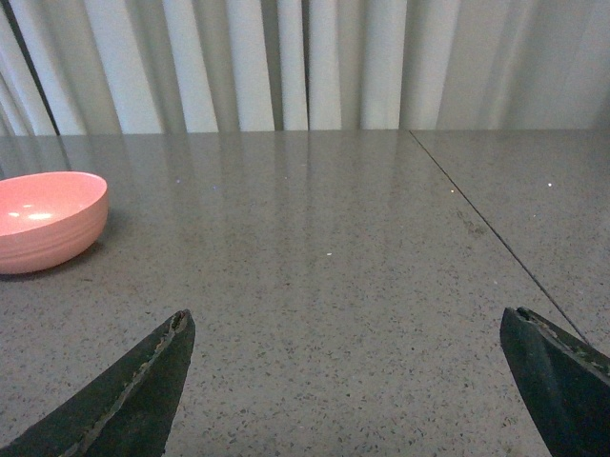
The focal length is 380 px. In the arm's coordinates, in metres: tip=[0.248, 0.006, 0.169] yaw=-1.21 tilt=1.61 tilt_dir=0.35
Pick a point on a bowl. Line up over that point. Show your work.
Bowl: at (39, 202)
Going straight down, the gripper lands: below the picture
Offset right in the picture ≈ -0.288 m
Offset up in the picture ≈ 0.284 m
Picture right, in the arm's axes = (cos(yaw), sin(yaw)) = (cos(-1.21), sin(-1.21)) = (0.353, -0.936)
Picture up, in the arm's axes = (-sin(yaw), cos(yaw)) = (0.936, 0.353)
Move = offset right × picture right + offset up × picture up = -0.288 × (0.353, -0.936) + 0.284 × (0.936, 0.353) = (0.164, 0.370) m
New position = tip + move = (0.248, 0.006) + (0.164, 0.370) = (0.412, 0.376) m
Distance to move = √(0.164² + 0.370²) = 0.405 m
Lined up already (within 0.02 m)? 0.405 ≥ 0.02, so no
